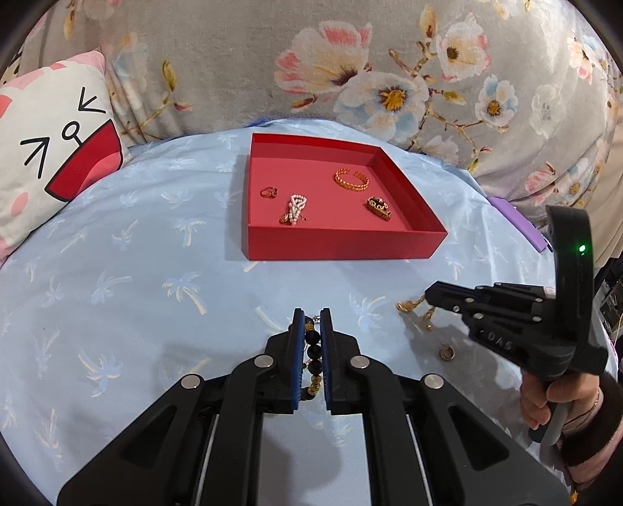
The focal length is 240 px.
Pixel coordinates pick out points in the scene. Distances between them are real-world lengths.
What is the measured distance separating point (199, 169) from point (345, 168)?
0.842 feet

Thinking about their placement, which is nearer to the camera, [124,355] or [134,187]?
[124,355]

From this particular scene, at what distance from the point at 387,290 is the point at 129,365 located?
10.12 inches

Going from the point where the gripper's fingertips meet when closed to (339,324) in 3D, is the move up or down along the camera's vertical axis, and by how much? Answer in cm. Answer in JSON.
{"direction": "down", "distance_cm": 2.9}

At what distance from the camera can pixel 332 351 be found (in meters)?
0.084

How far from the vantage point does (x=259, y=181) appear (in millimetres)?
347

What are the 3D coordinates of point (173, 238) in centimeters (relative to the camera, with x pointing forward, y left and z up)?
(24.6, 16.1, 1.7)

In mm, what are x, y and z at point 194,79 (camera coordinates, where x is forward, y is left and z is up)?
(340, 232, 343)

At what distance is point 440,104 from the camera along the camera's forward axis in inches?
17.18

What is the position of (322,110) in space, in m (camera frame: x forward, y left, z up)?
(0.457, -0.025, 0.309)

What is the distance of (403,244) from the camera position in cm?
26.9

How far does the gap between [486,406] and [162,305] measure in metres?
0.323

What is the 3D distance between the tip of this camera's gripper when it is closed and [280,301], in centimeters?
8.9

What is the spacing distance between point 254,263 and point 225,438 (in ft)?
0.677

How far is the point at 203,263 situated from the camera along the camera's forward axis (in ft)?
0.749

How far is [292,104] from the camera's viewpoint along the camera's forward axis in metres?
0.436

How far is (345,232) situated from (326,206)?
4.29 inches

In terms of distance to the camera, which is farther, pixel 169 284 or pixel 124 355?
pixel 169 284

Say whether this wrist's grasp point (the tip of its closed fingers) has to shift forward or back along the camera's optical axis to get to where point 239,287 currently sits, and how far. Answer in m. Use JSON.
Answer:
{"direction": "forward", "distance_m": 0.086}

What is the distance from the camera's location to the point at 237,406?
0.055 m

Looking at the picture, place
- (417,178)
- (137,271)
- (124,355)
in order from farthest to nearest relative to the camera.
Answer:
(417,178) > (137,271) > (124,355)

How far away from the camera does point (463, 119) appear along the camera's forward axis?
460 mm

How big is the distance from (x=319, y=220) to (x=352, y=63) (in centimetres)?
34.8

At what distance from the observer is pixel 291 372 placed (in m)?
0.075

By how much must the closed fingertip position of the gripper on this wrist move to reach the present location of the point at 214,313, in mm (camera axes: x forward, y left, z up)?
(59, 83, -18)

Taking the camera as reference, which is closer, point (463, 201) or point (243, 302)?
point (243, 302)

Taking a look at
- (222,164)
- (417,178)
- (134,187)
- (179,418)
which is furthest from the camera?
(417,178)
